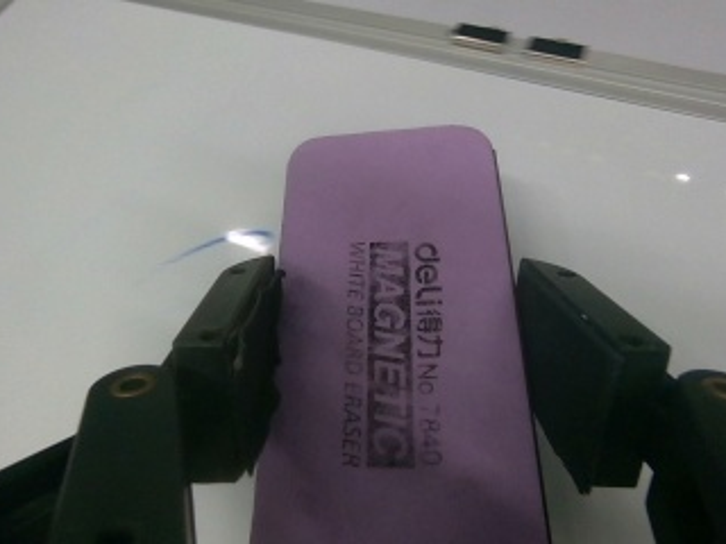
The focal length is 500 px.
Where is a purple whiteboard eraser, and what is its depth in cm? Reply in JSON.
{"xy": [398, 459], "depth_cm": 7.8}
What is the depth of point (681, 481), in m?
0.061
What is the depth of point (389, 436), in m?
0.080
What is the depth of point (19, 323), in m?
0.146
